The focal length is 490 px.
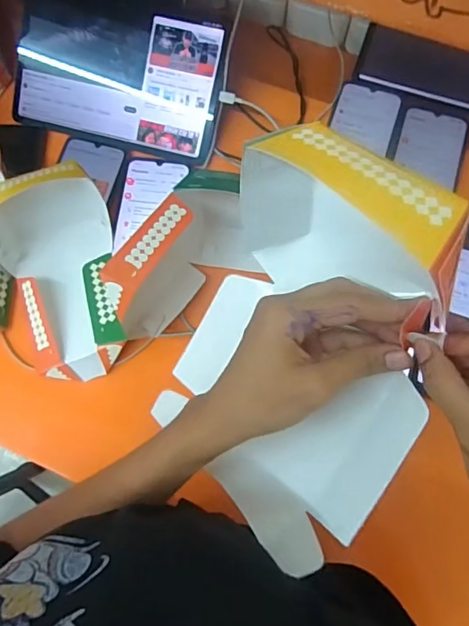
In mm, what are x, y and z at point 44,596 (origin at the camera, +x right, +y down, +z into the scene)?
(-81, 120, 212)

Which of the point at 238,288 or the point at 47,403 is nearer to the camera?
the point at 238,288

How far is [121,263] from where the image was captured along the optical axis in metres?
0.417

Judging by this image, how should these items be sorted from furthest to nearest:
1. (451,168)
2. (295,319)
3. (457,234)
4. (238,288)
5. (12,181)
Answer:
(451,168) > (12,181) > (238,288) > (295,319) > (457,234)

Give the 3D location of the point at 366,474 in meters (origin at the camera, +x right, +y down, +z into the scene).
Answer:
(0.077, 0.094, 0.293)

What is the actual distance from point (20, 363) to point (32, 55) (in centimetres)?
36.2

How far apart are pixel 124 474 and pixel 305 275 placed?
0.183 m

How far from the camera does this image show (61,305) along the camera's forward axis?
0.516 m

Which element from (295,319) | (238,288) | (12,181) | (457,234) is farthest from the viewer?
(12,181)

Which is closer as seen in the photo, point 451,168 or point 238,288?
point 238,288

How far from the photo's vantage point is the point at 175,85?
21.48 inches

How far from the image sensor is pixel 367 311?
0.908ft

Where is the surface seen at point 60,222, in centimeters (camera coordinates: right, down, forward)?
(-19.0, -9.9, 52.2)

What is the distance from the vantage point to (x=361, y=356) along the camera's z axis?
0.285 m

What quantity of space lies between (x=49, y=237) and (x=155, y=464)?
321mm

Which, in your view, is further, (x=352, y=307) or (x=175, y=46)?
(x=175, y=46)

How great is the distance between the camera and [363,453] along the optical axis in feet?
0.982

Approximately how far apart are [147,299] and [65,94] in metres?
0.278

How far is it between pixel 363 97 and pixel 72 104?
1.166 ft

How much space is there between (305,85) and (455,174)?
0.696 feet

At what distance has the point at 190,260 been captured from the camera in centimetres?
54.8

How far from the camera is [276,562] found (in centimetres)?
30.0

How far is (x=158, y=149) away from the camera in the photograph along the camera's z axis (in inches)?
22.35
